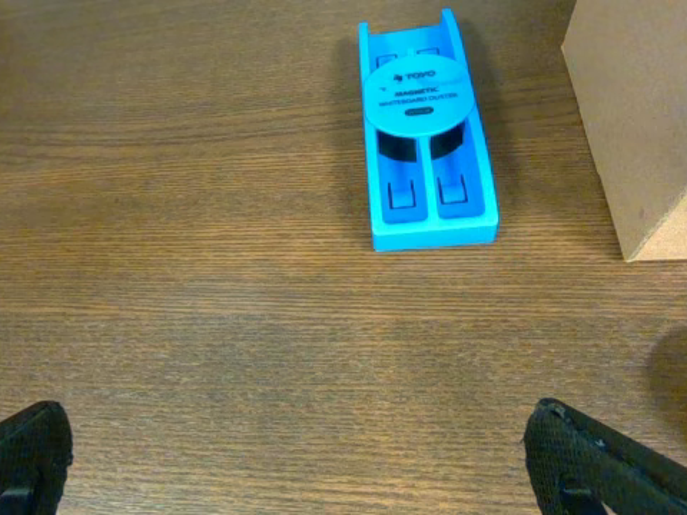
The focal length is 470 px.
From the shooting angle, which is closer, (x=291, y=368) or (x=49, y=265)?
(x=291, y=368)

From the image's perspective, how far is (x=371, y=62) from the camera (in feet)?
0.844

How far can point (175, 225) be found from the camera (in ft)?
0.783

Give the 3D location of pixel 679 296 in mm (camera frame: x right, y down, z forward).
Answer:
(129, 15, 189)

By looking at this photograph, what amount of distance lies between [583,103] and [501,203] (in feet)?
0.228

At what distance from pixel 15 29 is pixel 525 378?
449 mm

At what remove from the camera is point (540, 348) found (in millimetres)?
186

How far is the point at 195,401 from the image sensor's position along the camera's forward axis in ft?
0.631

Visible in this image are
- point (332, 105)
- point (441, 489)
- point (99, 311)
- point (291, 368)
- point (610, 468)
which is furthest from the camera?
point (332, 105)

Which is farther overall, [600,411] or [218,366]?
[218,366]

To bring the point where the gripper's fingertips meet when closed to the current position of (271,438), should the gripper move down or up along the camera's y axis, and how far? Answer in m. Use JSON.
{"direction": "down", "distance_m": 0.038}

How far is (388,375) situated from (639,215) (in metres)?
0.114

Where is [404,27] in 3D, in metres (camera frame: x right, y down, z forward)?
(0.037, -0.142, 0.290)

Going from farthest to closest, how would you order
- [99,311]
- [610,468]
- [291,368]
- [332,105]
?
[332,105] → [99,311] → [291,368] → [610,468]

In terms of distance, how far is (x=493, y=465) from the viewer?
169mm

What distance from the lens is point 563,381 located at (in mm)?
180

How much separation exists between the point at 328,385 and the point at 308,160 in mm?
119

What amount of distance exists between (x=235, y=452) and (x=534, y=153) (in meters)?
0.191

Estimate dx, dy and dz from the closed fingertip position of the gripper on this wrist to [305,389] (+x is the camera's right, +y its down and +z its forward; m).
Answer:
(-0.007, 0.020, 0.095)

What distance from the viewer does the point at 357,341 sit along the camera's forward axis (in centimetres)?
19.7

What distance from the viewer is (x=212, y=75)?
29.3 centimetres

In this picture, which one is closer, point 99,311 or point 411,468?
point 411,468

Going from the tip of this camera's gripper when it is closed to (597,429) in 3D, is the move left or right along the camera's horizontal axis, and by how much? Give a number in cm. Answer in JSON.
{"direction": "right", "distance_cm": 5.1}

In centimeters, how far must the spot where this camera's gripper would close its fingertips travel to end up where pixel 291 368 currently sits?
10.1

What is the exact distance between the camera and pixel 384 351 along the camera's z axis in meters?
0.193

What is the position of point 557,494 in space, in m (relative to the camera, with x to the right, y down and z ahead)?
(0.039, 0.044, 0.088)

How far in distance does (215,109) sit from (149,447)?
19.2cm
